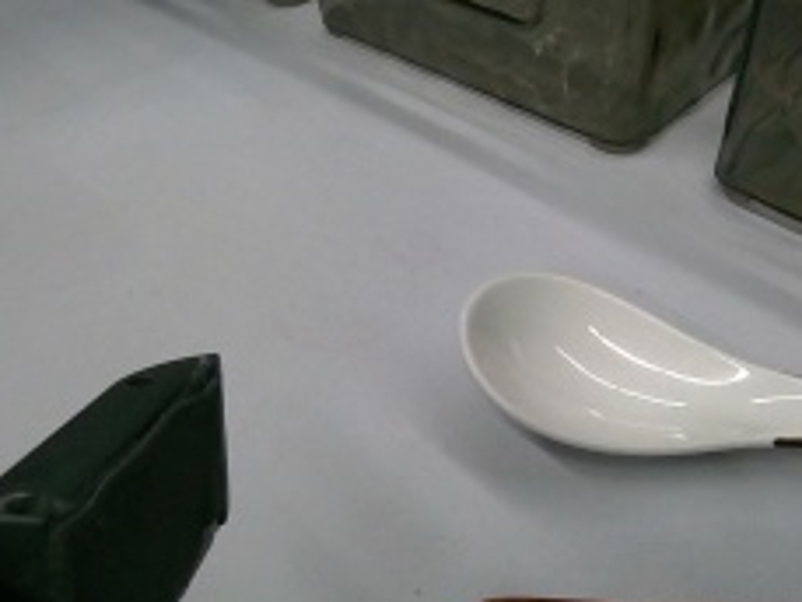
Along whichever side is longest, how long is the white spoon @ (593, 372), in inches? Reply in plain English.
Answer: Tip to tip, the white spoon @ (593, 372) measures about 2.6 inches.
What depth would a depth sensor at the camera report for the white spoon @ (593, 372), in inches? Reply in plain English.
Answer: The camera's distance to the white spoon @ (593, 372) comes out to 6.5 inches.
